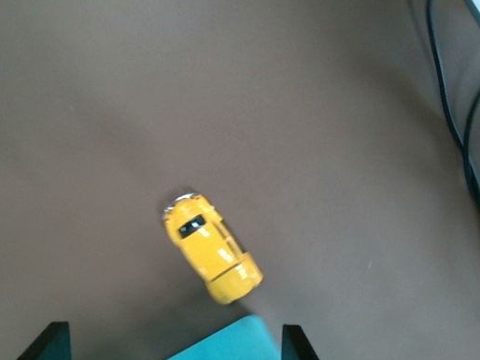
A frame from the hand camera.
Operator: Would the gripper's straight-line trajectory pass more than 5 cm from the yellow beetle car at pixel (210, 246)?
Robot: no
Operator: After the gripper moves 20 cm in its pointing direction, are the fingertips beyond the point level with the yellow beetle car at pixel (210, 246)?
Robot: yes
